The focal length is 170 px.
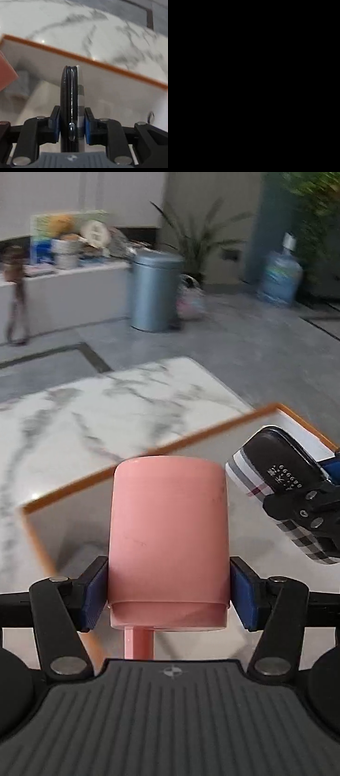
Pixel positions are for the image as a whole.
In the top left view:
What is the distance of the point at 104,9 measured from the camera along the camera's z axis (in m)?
1.226

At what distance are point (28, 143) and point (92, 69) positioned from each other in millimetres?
214

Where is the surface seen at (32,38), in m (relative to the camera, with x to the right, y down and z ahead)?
(-0.129, -0.114, 0.410)

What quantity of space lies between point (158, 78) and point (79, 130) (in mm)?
369

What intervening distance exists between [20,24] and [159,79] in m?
0.401

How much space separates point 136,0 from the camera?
1.406 metres

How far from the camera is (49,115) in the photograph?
291mm

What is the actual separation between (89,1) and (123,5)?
302 mm

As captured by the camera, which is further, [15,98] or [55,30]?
[55,30]

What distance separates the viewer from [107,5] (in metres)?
1.264

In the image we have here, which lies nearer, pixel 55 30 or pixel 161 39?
pixel 55 30

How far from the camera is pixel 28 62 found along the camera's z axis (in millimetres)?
293

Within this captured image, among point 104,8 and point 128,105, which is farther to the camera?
point 104,8

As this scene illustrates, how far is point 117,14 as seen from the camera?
1227 mm

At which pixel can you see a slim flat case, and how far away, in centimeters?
(72, 97), 11.8 centimeters

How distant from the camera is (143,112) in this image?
341 mm

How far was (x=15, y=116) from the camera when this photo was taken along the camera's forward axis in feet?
0.948

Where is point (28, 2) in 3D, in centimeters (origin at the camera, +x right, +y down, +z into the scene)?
(-17.4, -25.7, 48.4)
